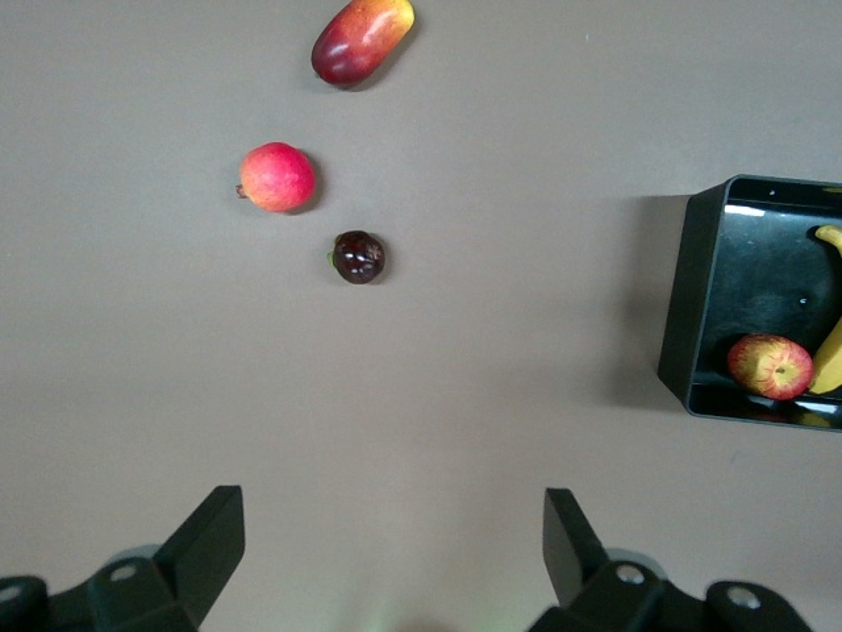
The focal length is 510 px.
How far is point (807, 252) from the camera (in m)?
0.58
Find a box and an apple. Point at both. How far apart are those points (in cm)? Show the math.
Box: at (755, 273), depth ≈ 58.9 cm
Apple: at (770, 365), depth ≈ 54.2 cm
Offset across the image ≈ 10.4 cm
Depth offset = 58.9 - 54.2 = 4.7 cm
Straight-line distance = √(offset across the image² + depth offset²) = √(10.4² + 4.7²) = 11.4 cm
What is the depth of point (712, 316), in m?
0.60
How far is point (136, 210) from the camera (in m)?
0.63
